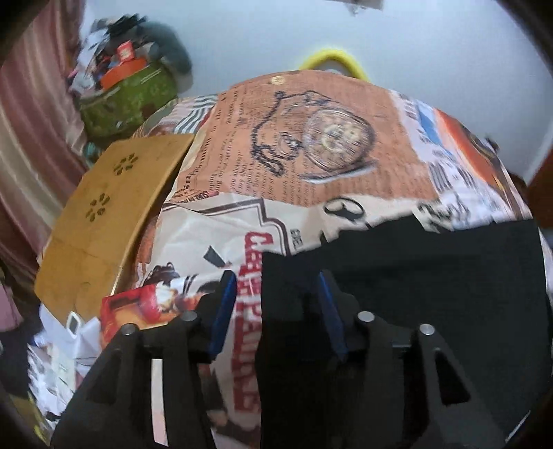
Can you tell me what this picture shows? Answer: A robot gripper's two dark fingers reach over a bed with a patterned cover, where a black piece of clothing or cloth is spread out, with a brown board to the left and a pinkish curtain behind it.
The point at x=323, y=181 or the point at x=161, y=334: which one is farther away from the camera? Answer in a sentence. Answer: The point at x=323, y=181 is the more distant one.
Checking: how far is the black garment at x=415, y=294 from my camera right now? Use centimeters. Answer in a sentence. Answer: It's 14.6 centimetres away.
Is the point at x=183, y=384 or is the wooden board at x=104, y=221 the farther one from the camera? Answer in a sentence. Answer: The wooden board at x=104, y=221 is the farther one.
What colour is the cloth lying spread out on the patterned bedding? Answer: It is black.
Estimate depth: the point at x=339, y=254. Use centimeters. Tell me briefly. Answer: Looks like 19.6 centimetres.
